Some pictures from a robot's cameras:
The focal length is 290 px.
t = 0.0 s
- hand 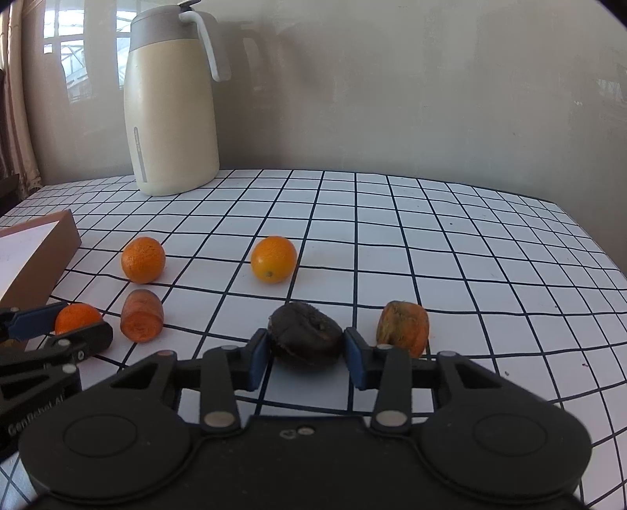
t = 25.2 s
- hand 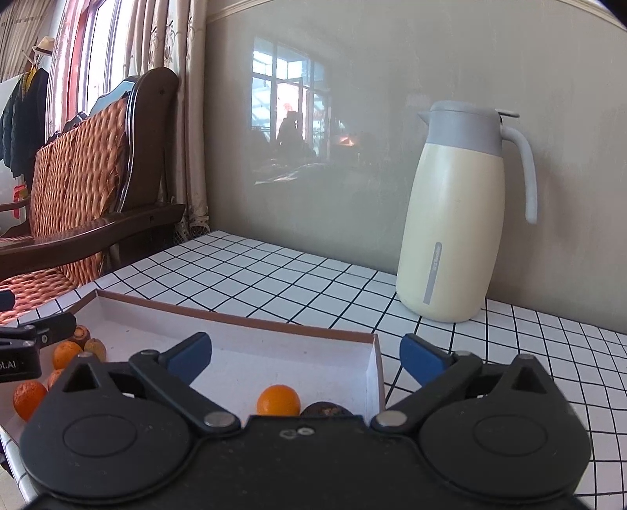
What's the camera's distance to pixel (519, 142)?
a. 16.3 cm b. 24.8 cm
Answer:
b
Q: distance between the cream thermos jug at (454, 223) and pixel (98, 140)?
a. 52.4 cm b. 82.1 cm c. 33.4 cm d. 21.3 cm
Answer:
b
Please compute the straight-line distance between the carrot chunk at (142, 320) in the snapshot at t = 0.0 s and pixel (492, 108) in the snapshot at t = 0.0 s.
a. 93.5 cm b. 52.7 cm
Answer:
b
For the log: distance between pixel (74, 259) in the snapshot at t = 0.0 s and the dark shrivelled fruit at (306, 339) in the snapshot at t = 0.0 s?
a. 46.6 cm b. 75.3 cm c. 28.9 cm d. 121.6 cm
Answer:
c
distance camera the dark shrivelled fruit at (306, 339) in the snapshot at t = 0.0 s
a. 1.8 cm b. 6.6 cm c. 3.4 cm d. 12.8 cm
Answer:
d
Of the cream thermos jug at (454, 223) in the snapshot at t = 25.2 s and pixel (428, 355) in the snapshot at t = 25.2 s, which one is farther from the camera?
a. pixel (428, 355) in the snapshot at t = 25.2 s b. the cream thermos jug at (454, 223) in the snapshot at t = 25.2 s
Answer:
b
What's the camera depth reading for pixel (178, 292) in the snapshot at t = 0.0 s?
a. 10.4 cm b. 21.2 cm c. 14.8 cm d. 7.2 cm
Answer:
b
